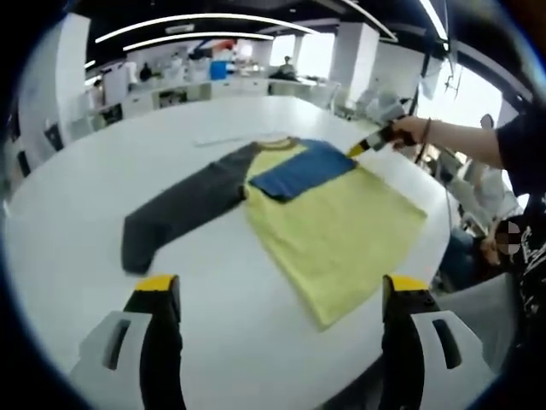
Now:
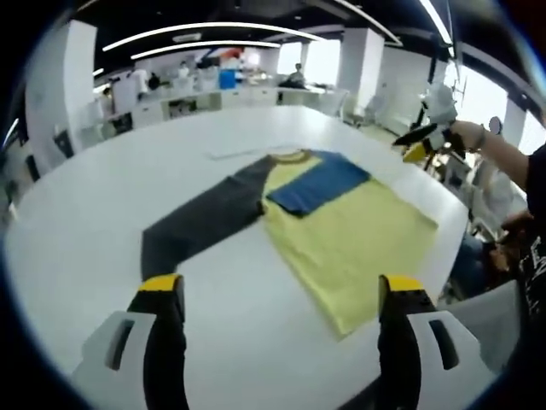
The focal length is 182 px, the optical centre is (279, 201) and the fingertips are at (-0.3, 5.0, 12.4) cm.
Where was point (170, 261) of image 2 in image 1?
[150, 247]
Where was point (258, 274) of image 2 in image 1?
[236, 260]
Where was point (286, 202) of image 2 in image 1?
[268, 188]
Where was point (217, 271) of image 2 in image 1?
[195, 256]
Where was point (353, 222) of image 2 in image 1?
[338, 209]
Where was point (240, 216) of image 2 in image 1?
[221, 202]
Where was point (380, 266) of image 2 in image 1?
[366, 255]
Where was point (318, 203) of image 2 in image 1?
[302, 189]
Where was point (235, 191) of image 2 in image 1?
[218, 177]
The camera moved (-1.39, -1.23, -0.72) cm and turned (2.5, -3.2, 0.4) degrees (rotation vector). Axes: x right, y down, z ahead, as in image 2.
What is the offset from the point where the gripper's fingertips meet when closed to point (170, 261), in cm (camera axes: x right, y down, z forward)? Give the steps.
Match in image 1: (150, 247)
Lens distortion: too large to triangulate
Depth by eye ≈ 22.3 cm
Right of the camera ≈ -16.2 cm
Down from the camera ≈ 9.0 cm
From the fingertips = (right, down, depth) − fingertips = (-16.2, 9.0, 22.3) − (-0.3, 5.0, 12.4) = (-15.9, 4.0, 9.9) cm
Between the fingers? no
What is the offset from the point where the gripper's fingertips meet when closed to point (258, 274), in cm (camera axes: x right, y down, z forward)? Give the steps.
Match in image 1: (236, 260)
Lens distortion: small
Corrected for the turn = (236, 260) rotated by (-2.5, 3.2, -0.4) degrees = (246, 268)
Parallax in x = 246 − 258 = -12 px
Pixels from centre = 246 − 279 = -33 px
Depth = (focal length × move right − pixels from centre × move ahead) / parallax = (182 × (-1.39) − (-33) × (-0.72)) / (-12) = (-252.98 − 23.76) / (-12) = -276.74 / (-12) = 23.1 cm
Right of the camera ≈ -3.0 cm
Down from the camera ≈ 9.9 cm
From the fingertips = (right, down, depth) − fingertips = (-3.0, 9.9, 23.1) − (-0.3, 5.0, 12.4) = (-2.7, 4.9, 10.7) cm
Between the fingers? no
